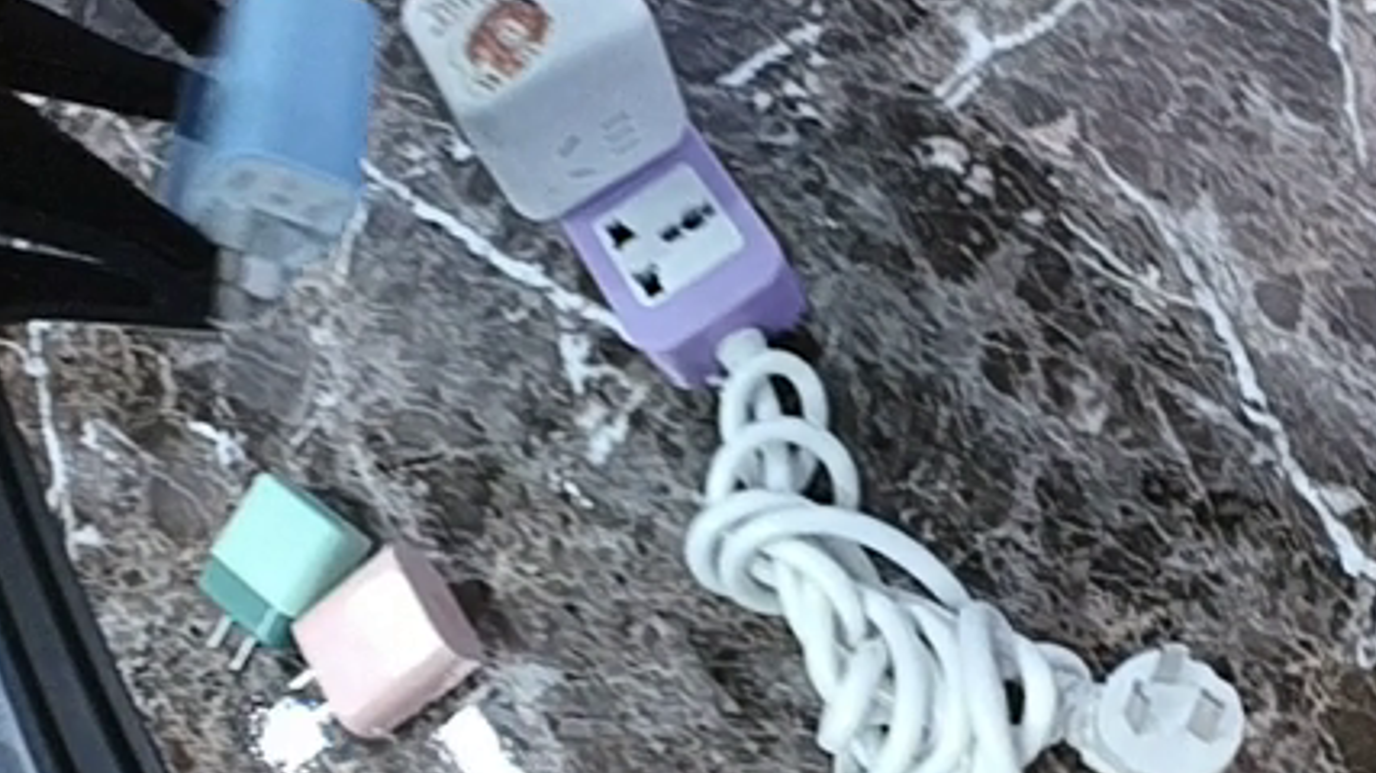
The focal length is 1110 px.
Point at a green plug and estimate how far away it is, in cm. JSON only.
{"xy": [285, 552], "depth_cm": 32.3}
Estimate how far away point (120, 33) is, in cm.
44.7
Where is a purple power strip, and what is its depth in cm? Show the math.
Pixel: (678, 246)
Opposite edges: (619, 316), (757, 216)
Size in the image = √((757 − 619)² + (316 − 216)²) = 170 px
Actual size ≈ 4.8 cm
Depth = focal length × actual size / size in the image = 1110 × 4.8 / 170 = 31.3 cm
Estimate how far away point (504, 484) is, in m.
0.338
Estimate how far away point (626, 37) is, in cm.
27.0
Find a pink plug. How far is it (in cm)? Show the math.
Pixel: (391, 645)
Opposite edges: (343, 584), (430, 704)
Size in the image = √((430 − 343)² + (704 − 584)²) = 148 px
Actual size ≈ 4.3 cm
Depth = focal length × actual size / size in the image = 1110 × 4.3 / 148 = 32.2 cm
